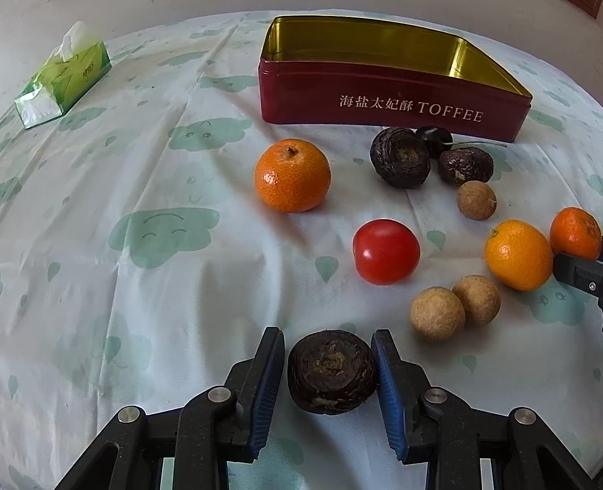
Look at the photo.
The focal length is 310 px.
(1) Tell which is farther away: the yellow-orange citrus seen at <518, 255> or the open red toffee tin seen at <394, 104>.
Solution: The open red toffee tin.
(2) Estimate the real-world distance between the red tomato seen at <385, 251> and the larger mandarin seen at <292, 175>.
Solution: 6 cm.
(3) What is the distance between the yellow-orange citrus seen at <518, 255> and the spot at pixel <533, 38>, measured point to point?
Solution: 88 cm.
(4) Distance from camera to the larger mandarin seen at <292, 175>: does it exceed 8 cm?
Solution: Yes.
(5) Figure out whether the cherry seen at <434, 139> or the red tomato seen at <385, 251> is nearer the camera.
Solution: The red tomato.
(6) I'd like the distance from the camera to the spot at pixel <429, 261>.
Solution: 15 cm.
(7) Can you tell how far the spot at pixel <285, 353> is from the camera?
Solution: 12 cm.
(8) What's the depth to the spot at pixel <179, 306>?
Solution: 14 cm.
